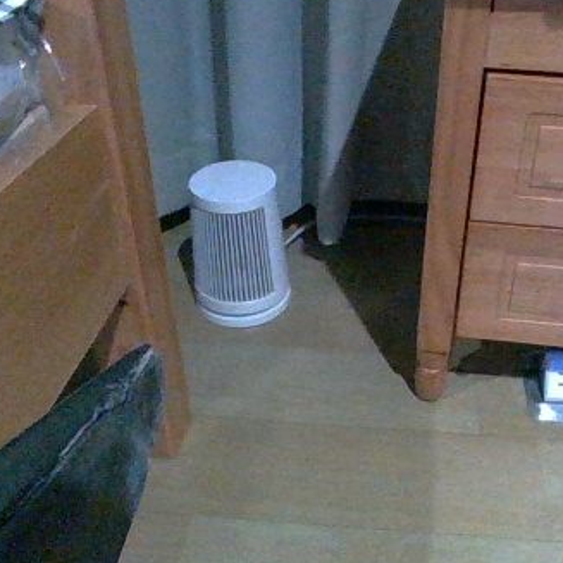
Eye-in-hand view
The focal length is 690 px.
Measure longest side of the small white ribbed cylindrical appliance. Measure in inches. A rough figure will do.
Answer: 9
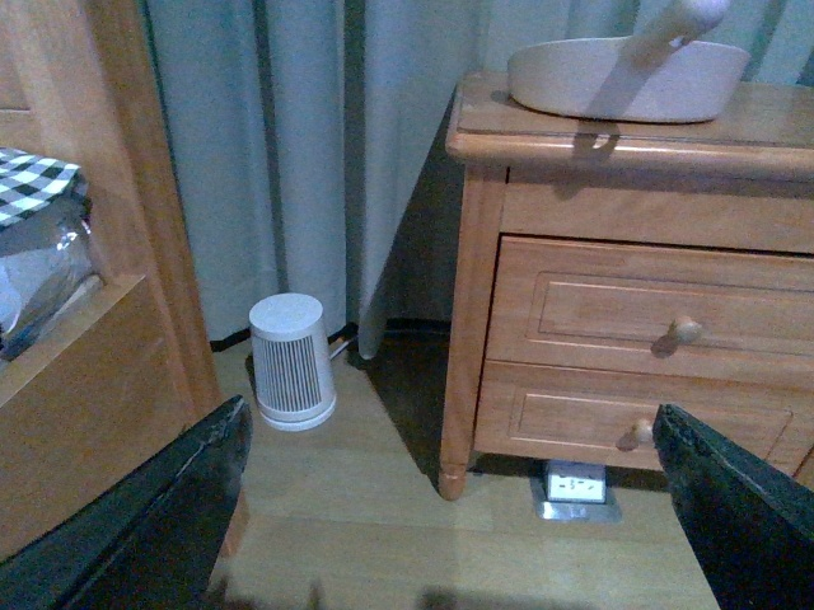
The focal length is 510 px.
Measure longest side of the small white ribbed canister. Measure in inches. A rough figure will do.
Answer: 9
